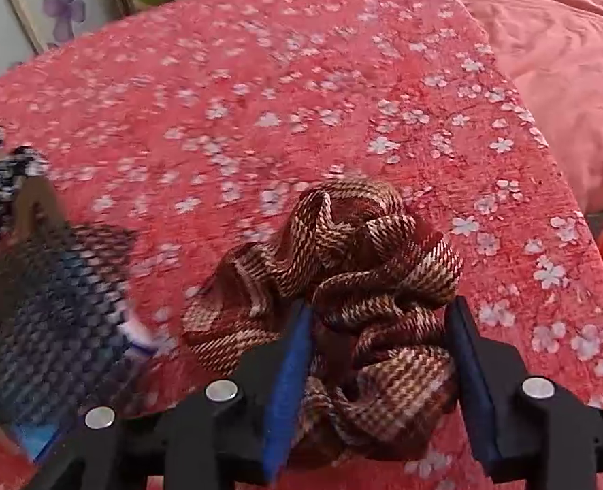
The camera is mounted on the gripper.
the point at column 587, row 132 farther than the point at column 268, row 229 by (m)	0.28
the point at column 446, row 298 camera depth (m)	0.11
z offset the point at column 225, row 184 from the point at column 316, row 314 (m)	0.08
